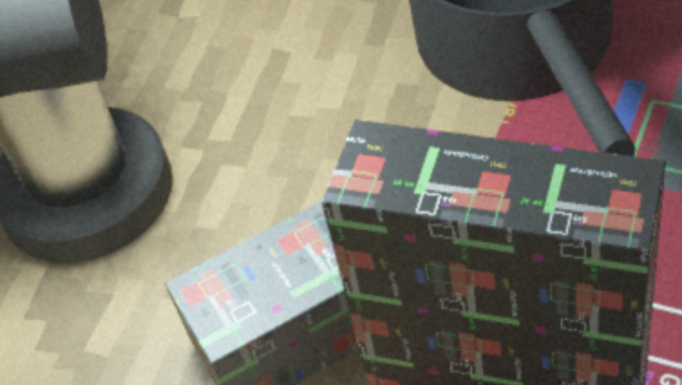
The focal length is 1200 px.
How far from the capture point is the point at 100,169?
2.916 feet

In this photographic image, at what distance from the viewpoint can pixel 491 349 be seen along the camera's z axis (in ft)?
2.16

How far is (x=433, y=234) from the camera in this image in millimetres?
590

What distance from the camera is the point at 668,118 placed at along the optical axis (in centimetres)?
91.3

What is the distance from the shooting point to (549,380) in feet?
2.19

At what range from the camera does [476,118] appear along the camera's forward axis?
94.3cm

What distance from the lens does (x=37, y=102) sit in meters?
0.82

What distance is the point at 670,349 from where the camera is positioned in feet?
2.58

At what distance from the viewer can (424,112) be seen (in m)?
0.95
